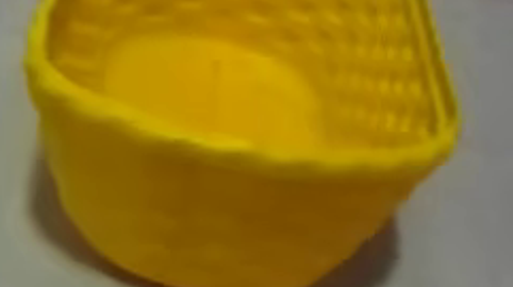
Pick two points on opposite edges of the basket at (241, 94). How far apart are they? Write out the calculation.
True size ≈ 17.0 cm
Opposite edges: (32, 26), (442, 163)
Size in the image = sqrt((442 - 32)^2 + (163 - 26)^2) = 432 px
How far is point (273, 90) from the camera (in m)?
0.482
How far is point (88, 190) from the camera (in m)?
0.336
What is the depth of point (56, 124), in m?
0.314
